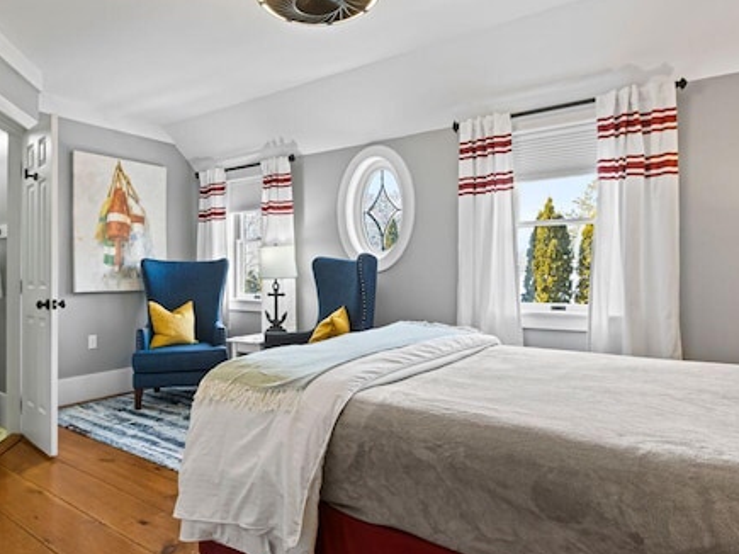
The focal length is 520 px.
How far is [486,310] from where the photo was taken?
346 cm

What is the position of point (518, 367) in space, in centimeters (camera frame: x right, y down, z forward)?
(57, 35, 211)

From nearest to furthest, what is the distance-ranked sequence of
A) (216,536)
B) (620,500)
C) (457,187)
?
(620,500) < (216,536) < (457,187)

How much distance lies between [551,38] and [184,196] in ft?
11.9

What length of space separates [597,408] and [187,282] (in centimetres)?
384

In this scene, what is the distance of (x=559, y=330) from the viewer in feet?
11.1

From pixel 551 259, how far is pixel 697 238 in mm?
800

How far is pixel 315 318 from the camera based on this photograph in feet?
14.6

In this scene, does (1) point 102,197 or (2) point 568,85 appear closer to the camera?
(2) point 568,85

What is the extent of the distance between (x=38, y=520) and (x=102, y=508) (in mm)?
266

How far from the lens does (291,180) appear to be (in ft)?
14.8

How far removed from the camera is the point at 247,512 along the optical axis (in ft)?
4.98

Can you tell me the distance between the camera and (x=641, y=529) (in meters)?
1.08

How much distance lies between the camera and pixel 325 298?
12.9 feet

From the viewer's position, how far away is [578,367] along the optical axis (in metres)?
2.11

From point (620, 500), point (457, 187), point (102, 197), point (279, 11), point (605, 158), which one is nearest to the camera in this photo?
point (620, 500)

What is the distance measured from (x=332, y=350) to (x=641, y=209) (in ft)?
6.71

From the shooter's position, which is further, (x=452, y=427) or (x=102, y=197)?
(x=102, y=197)

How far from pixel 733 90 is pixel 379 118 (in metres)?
2.08

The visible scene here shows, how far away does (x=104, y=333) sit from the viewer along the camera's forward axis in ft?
14.5

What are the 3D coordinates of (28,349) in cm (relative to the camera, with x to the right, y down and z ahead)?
(-225, 47, 325)

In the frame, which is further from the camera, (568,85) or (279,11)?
(568,85)

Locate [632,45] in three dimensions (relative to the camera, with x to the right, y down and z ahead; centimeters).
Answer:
(139, -124, 293)
